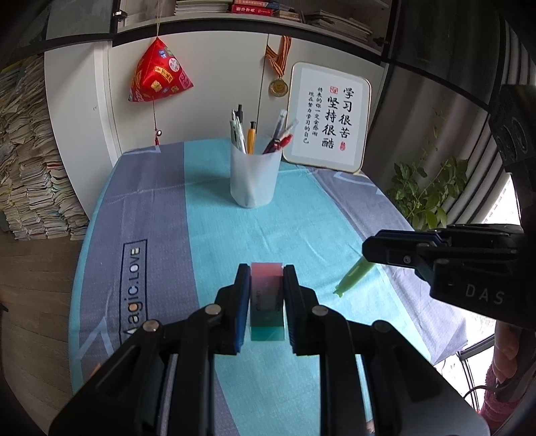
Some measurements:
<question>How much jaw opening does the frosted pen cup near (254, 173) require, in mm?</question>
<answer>70 mm</answer>
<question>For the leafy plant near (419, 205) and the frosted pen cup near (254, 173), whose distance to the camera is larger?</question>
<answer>the leafy plant</answer>
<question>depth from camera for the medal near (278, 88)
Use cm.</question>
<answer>60.3 cm</answer>
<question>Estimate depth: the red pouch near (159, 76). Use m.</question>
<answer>0.367 m</answer>
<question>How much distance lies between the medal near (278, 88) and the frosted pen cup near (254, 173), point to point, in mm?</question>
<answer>505 mm</answer>
